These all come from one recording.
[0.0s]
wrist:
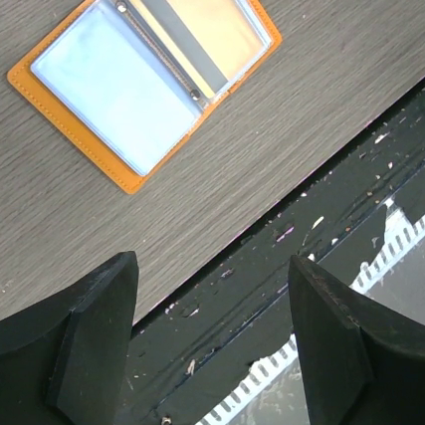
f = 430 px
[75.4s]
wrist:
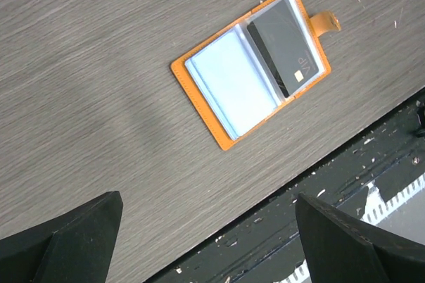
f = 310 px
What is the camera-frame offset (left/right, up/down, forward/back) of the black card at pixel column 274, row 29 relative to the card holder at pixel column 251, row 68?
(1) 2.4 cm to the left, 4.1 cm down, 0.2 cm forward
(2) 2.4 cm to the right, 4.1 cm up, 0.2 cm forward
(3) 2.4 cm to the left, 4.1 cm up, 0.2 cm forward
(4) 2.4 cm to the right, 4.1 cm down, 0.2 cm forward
(2)
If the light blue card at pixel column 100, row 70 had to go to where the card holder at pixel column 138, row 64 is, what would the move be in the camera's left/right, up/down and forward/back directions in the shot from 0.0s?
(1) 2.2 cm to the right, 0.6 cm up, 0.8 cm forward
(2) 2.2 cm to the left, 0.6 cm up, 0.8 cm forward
(1)
